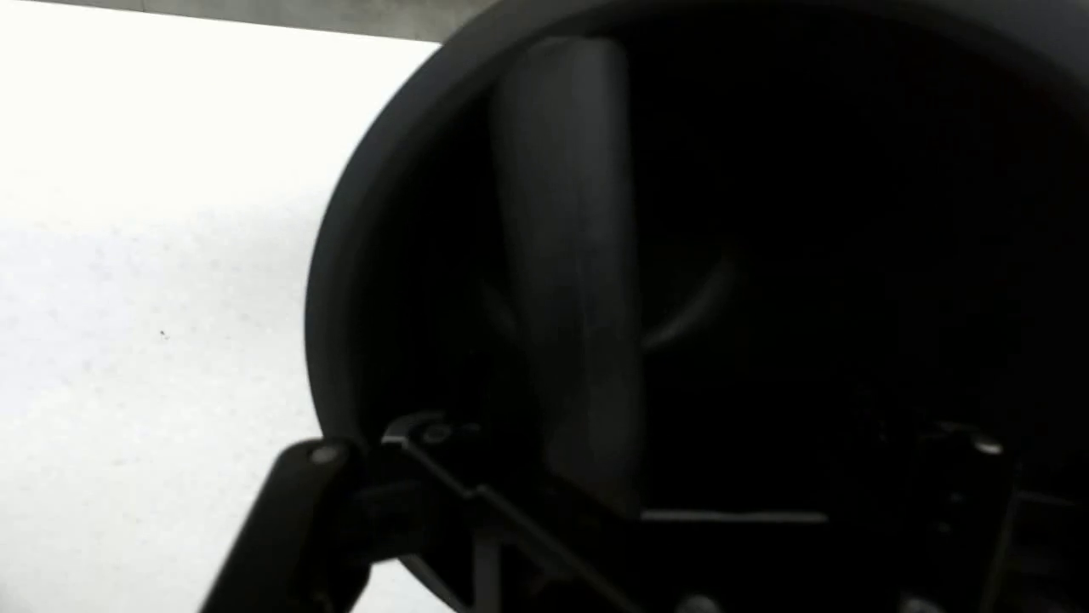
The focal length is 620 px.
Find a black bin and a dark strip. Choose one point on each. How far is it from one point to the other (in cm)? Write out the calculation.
Black bin: at (340, 256), depth ≈ 13.4 cm
Dark strip: at (570, 212), depth ≈ 11.6 cm
Offset in the image plane ≈ 4.9 cm
Depth offset = 13.4 − 11.6 = 1.8 cm
Straight-line distance = √(offset in the image plane² + depth offset²) = √(4.9² + 1.8²) = 5.2 cm
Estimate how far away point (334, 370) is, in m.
0.15
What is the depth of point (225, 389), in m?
0.29
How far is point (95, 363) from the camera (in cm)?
28.2
